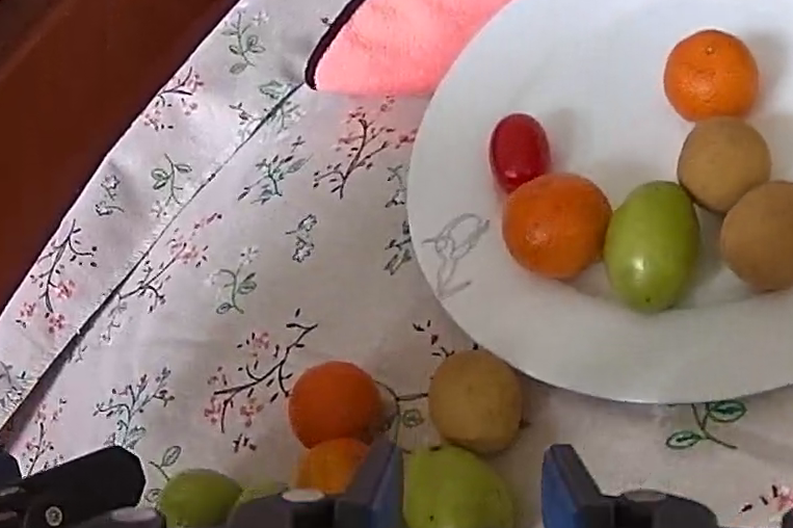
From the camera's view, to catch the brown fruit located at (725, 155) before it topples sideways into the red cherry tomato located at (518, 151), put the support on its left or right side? left
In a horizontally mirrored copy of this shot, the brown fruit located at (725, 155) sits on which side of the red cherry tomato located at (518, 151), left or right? left
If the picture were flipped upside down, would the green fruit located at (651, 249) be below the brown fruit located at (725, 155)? no
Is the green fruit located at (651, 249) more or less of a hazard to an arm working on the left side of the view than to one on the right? less
